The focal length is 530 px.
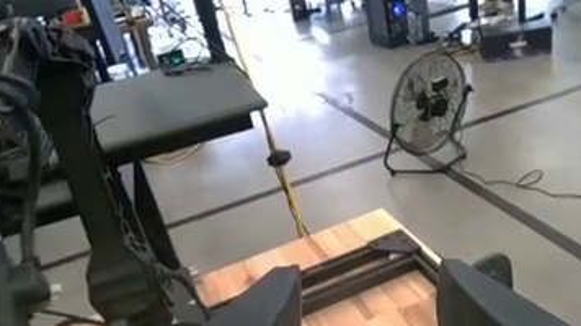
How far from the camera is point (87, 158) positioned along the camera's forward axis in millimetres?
575

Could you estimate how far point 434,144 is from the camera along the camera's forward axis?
2817mm

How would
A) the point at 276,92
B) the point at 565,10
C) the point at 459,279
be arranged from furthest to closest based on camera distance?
the point at 565,10
the point at 276,92
the point at 459,279

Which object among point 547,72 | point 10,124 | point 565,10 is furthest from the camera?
point 565,10

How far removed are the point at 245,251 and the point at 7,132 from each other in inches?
83.89

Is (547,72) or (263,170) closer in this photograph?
(263,170)

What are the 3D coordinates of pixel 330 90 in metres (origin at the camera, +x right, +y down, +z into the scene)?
(0.334, -0.586, 4.336)

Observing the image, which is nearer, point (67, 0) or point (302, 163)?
point (302, 163)

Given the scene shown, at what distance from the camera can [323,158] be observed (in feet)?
10.409

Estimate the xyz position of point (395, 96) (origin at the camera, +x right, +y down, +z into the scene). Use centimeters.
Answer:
(54.4, -33.6, 270.5)

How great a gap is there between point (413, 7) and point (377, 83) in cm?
117.1

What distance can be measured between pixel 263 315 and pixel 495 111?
349.9 centimetres

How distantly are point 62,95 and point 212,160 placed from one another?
3.044 metres

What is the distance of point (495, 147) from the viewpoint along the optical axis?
2.870m

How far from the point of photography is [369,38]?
548.6cm

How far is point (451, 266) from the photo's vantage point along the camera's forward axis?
3.86 inches

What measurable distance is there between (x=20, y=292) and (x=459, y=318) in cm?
22.9

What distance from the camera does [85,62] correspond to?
0.562 meters

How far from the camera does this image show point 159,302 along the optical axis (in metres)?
0.630

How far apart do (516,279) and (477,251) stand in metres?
0.228

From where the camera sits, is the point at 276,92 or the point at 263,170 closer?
the point at 263,170

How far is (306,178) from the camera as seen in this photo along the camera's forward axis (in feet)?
9.860

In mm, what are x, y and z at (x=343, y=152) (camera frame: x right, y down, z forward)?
(328, -61, 3210)
